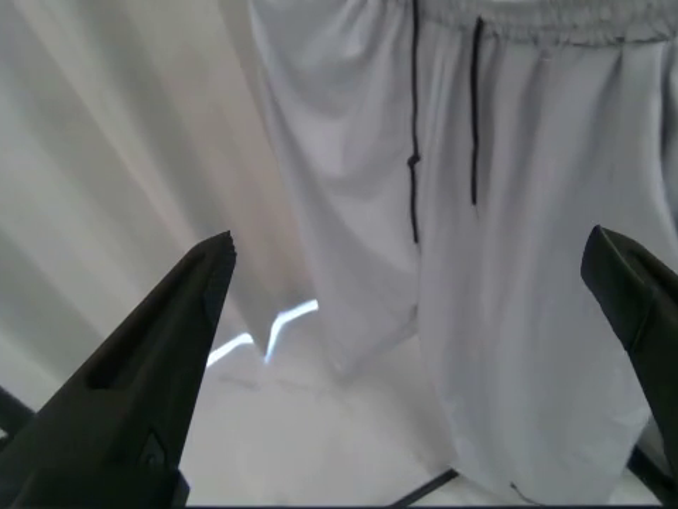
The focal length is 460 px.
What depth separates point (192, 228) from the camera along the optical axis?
1014 millimetres

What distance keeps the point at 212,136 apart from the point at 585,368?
0.826 m

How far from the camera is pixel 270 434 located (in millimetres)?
1111

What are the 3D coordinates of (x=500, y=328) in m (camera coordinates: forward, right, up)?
(0.388, 0.140, -0.064)

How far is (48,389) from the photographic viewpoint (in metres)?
1.075

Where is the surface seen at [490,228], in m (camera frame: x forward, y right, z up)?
(0.329, 0.111, 0.019)

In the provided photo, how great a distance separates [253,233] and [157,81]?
40.8cm

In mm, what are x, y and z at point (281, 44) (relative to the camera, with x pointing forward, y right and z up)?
(340, -41, 153)

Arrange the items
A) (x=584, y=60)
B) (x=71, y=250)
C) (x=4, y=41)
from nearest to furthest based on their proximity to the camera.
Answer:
(x=584, y=60) → (x=4, y=41) → (x=71, y=250)

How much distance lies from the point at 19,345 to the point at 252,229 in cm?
53.0

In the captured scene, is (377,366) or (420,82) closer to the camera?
(420,82)

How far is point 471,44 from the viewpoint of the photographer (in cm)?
25.7

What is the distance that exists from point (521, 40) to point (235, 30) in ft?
2.454

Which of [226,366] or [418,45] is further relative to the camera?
[226,366]

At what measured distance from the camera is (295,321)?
1.342m

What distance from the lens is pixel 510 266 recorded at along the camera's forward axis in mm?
337

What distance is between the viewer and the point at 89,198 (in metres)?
0.928

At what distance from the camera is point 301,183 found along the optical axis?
431 mm

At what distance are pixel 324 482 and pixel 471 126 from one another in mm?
922

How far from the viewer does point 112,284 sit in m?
1.058

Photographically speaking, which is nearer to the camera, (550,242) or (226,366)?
(550,242)

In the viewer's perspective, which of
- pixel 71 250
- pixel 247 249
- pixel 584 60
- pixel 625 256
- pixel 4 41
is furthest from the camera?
pixel 247 249

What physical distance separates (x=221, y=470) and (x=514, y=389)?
0.863 metres
